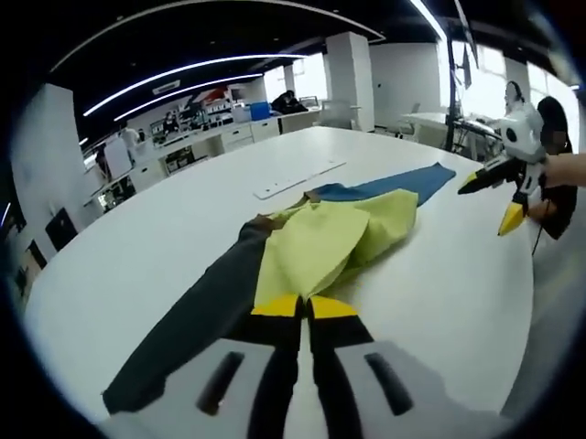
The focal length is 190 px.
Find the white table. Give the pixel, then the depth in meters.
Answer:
[156, 247], 0.330 meters

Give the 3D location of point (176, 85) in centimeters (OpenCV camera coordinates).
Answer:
(-386.8, -399.8, 399.4)

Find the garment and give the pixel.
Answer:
[311, 242]

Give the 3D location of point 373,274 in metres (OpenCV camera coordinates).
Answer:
(0.094, 0.079, 0.232)

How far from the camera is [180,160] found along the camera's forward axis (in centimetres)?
377.1

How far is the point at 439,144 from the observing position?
1.736m

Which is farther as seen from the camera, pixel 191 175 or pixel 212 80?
pixel 212 80

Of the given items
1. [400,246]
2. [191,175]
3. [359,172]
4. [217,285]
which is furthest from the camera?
[191,175]

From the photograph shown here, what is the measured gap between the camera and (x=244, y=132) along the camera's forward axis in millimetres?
2117

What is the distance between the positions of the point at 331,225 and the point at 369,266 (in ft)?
0.284

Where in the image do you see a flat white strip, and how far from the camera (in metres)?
[298,179], 0.499 metres

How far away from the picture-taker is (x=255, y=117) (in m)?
2.358

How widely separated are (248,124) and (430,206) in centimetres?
227.2

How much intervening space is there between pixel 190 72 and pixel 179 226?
6.134m

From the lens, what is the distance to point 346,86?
3561 mm

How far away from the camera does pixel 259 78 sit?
19.191 ft

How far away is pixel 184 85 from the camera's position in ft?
14.294

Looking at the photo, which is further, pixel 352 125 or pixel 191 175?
pixel 352 125

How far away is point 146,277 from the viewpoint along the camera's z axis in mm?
258

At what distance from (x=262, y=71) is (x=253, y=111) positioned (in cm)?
523.1
